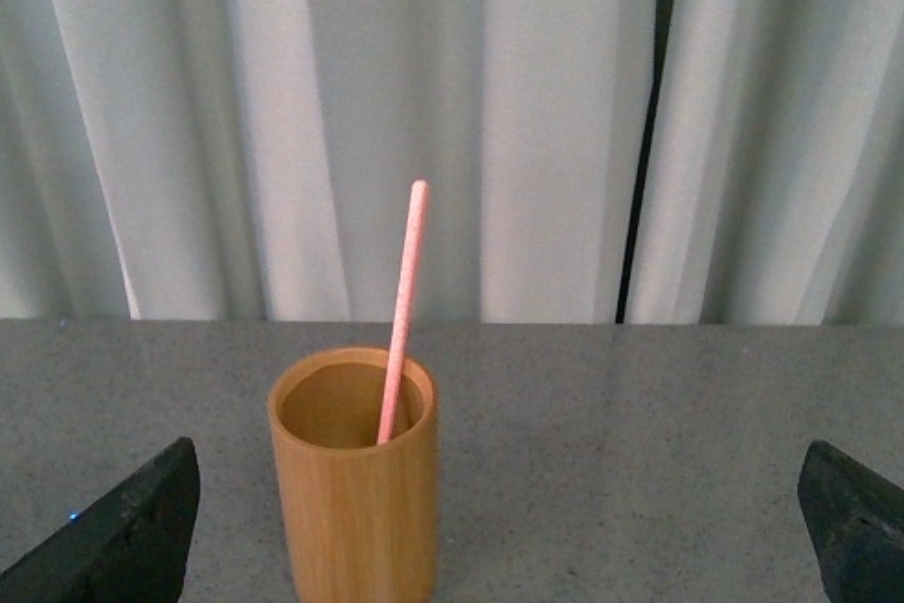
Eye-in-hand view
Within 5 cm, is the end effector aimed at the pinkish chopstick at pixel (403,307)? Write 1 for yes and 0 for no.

0

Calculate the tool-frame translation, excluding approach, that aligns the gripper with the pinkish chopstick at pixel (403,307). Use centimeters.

2 cm left / 12 cm down

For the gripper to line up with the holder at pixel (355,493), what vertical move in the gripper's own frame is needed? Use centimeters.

17 cm down

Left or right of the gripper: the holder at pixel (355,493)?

left

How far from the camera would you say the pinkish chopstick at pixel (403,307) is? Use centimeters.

about 37 cm

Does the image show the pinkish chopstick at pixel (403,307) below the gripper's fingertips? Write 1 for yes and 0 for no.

0

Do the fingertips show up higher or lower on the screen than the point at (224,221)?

lower

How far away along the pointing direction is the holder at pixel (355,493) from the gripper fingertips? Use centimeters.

about 16 cm

